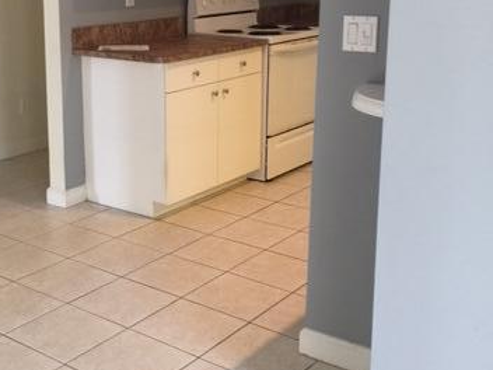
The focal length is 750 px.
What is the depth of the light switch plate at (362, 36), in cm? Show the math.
Edge pixels: (360, 15), (360, 53)
Physical size ≈ 12.2 cm
Size in the image = 53 - 15 = 38 px
Distance = focal length × physical size / size in the image = 750 × 12.2 / 38 = 240.8 cm
